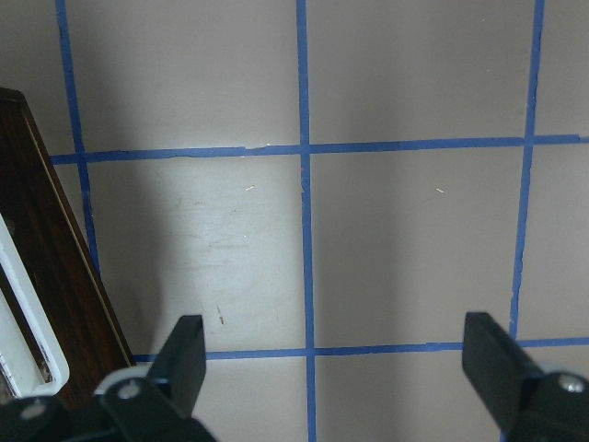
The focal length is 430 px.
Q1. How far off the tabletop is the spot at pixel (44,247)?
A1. about 6.7 centimetres

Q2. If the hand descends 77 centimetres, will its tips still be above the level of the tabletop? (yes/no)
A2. no

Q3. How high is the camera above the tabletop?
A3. about 45.6 centimetres

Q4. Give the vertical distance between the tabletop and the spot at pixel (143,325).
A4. about 0.0 centimetres

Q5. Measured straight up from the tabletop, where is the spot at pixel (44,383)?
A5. about 14.9 centimetres

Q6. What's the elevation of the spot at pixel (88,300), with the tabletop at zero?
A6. about 3.8 centimetres

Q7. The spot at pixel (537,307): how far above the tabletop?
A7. about 0.0 centimetres

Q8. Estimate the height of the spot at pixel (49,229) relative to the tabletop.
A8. about 4.8 centimetres

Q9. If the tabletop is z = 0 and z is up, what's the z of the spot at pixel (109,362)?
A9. about 4.8 centimetres

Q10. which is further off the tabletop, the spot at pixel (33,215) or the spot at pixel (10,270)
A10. the spot at pixel (10,270)

